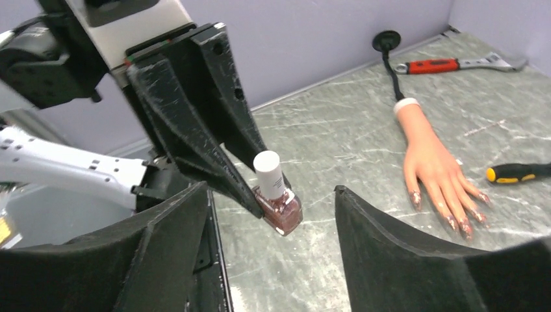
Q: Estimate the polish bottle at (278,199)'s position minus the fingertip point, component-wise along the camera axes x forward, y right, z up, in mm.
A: (39, 4, -11)
